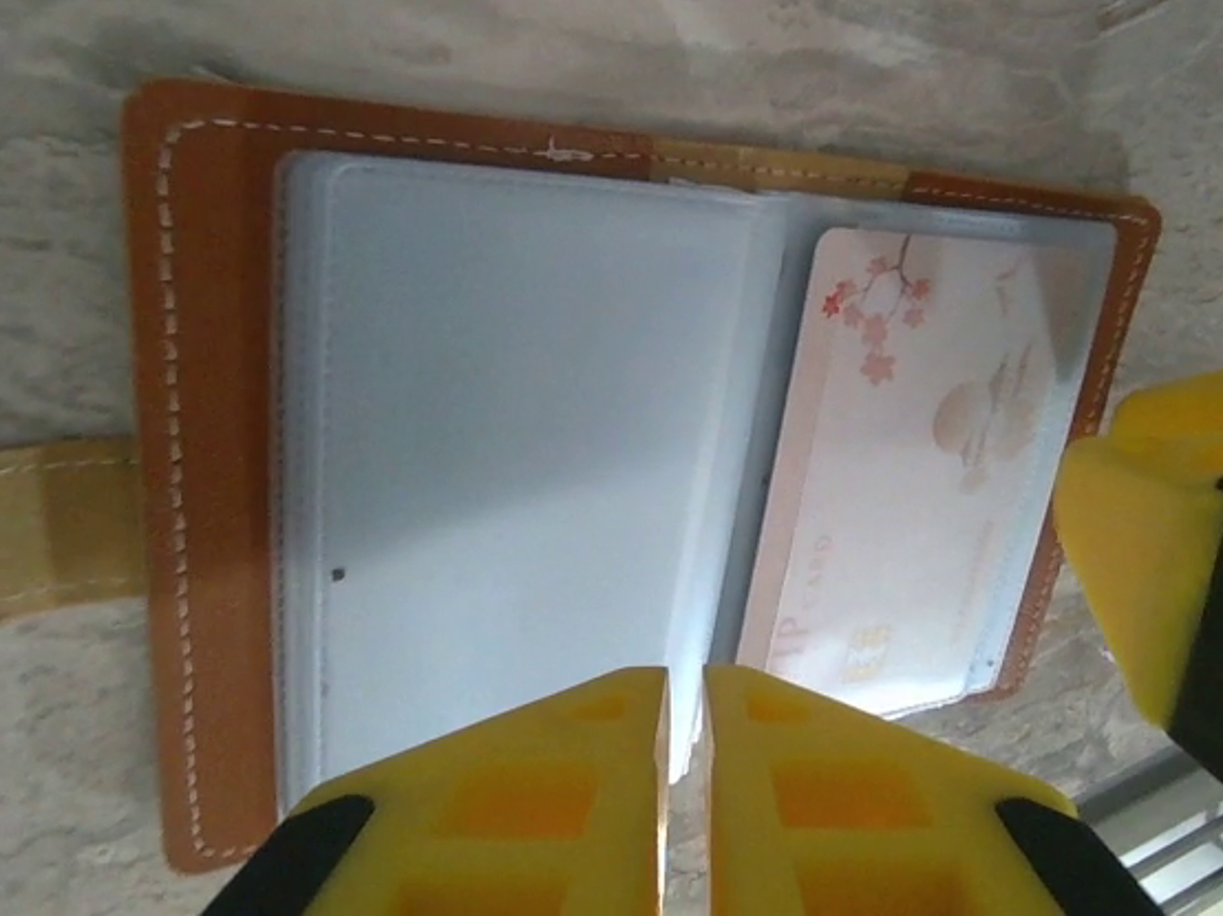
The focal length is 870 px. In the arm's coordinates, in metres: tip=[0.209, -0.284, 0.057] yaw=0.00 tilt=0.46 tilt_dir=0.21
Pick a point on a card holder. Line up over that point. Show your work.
Card holder: at (208, 148)
Spot straight below the gripper: (580, 562)
Offset right in the picture ≈ -0.037 m
Offset up in the picture ≈ 0.058 m
Picture right, in the arm's axes = (cos(yaw), sin(yaw)) = (cos(0.00), sin(0.00)) = (1.000, 0.000)
Picture up, in the arm's axes = (-sin(yaw), cos(yaw)) = (0.000, 1.000)
Move = offset right × picture right + offset up × picture up = -0.037 × (1.000, 0.000) + 0.058 × (0.000, 1.000) = (-0.037, 0.058) m
Target = tip + move = (0.209, -0.284) + (-0.037, 0.058) = (0.172, -0.226) m
Distance to move = √((-0.037)² + 0.058²) = 0.069 m
Lined up already (within 0.02 m)? 0.069 ≥ 0.02, so no
